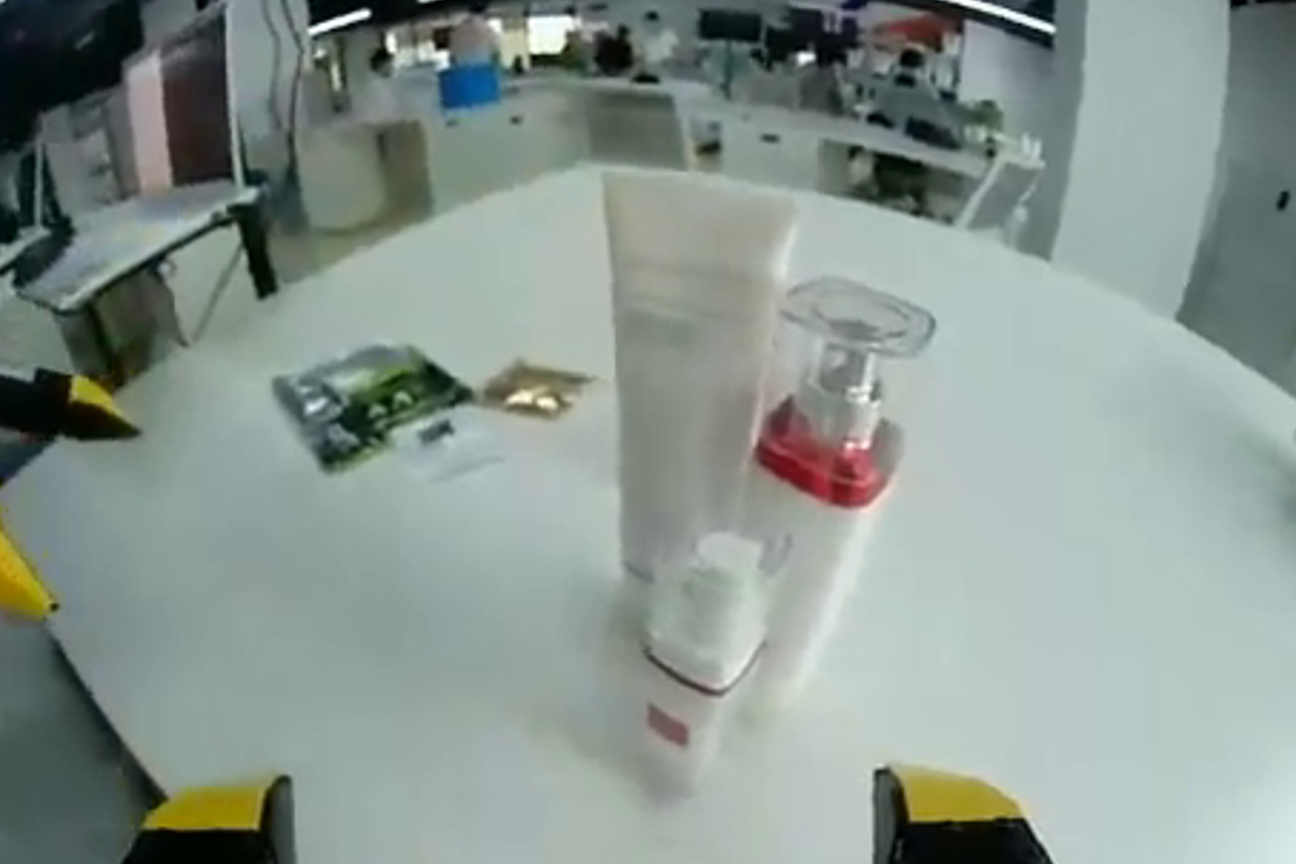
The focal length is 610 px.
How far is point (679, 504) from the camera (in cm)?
21.4
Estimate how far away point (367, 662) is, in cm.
26.0
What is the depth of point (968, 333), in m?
0.503
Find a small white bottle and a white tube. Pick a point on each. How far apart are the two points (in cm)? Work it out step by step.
Small white bottle: pixel (710, 605), depth: about 14.4 cm
White tube: pixel (696, 247), depth: about 15.7 cm
Difference in the image plane: about 9.7 cm
Depth difference = 15.7 - 14.4 = 1.3 cm
Straight-line distance = sqrt(difference in the image plane^2 + depth difference^2) = sqrt(9.7^2 + 1.3^2) = 9.8 cm
